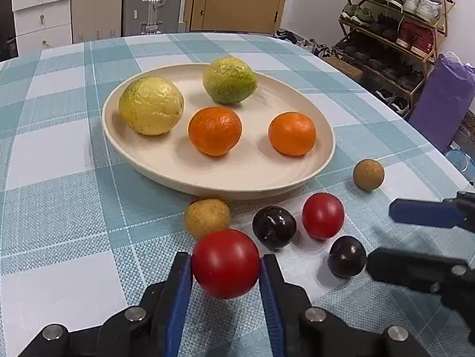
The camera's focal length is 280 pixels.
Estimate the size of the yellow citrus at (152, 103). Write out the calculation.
True size ≈ 4.8 cm
Endpoints: (131, 129), (171, 81)
Size in the image = √((171 − 131)² + (129 − 81)²) = 62 px
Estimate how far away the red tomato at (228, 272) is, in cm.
11.6
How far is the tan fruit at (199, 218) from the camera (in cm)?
15.8
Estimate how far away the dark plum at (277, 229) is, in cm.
16.2
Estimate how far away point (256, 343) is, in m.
0.123
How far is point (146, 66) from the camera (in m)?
0.336
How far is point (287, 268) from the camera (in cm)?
15.7
